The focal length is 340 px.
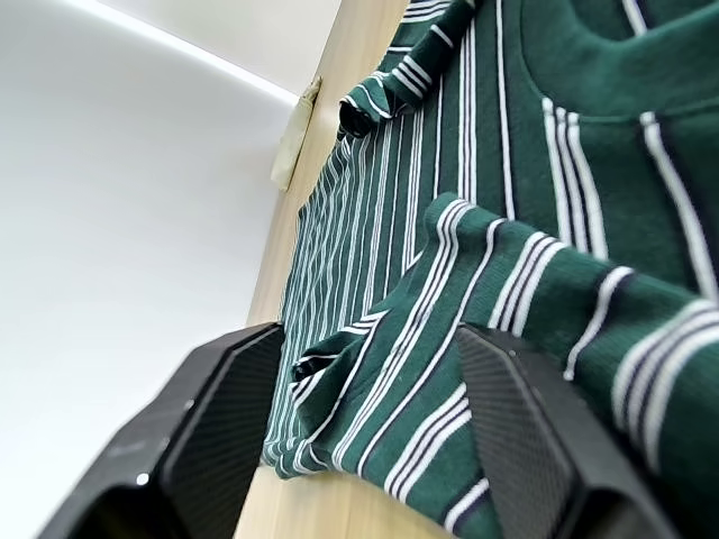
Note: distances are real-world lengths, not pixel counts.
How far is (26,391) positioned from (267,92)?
2.678 feet

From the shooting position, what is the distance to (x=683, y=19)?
0.062 m

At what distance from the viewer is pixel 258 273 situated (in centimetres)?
75.1

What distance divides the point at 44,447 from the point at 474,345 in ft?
2.250

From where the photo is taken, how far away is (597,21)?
3.24 inches

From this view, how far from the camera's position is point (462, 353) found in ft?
0.289

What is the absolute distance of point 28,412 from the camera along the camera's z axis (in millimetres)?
499

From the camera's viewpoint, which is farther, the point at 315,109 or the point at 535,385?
the point at 315,109

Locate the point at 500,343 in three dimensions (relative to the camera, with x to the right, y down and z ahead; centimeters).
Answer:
(3.1, 1.2, 7.6)

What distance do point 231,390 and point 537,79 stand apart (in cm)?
11.6

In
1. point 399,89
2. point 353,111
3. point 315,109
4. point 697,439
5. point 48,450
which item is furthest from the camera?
point 315,109

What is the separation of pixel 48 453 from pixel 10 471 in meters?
0.048

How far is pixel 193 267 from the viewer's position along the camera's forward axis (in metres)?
0.691

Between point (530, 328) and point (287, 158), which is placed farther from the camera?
point (287, 158)

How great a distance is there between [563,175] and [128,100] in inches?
36.19

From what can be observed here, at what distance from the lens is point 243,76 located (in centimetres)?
87.1

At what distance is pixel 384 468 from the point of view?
0.107 metres

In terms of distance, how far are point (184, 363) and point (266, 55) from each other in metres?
0.997

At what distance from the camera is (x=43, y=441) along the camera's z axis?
0.497 meters

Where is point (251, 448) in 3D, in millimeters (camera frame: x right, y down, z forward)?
(-26, 37, 78)

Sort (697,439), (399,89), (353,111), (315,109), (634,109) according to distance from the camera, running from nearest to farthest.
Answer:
(697,439), (634,109), (399,89), (353,111), (315,109)

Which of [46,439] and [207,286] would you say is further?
[207,286]

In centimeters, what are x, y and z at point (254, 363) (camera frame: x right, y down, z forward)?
(-2.6, 1.8, 8.0)
